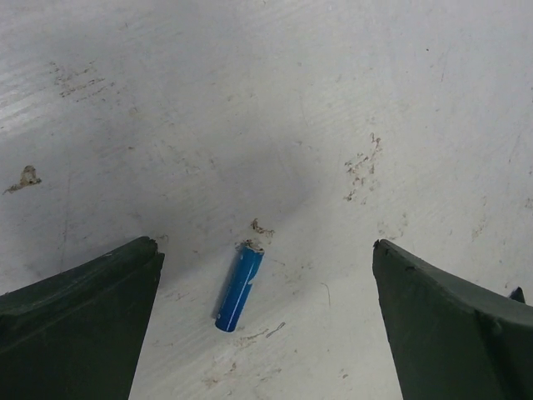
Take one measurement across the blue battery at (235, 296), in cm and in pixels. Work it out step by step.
Real size ≈ 4.4 cm
Edge pixels: (224, 330), (254, 245)
Apparent size = sqrt((254 - 224)^2 + (330 - 245)^2) = 90 px
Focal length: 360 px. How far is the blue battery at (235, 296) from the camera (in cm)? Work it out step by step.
Distance from the camera = focal length * real size / apparent size = 360 * 4.4 / 90 = 17.6 cm
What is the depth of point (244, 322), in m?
0.186
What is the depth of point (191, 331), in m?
0.173
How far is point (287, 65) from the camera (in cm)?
15.8
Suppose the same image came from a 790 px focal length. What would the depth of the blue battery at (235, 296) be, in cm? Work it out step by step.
Distance from the camera = focal length * real size / apparent size = 790 * 4.4 / 90 = 38.6 cm
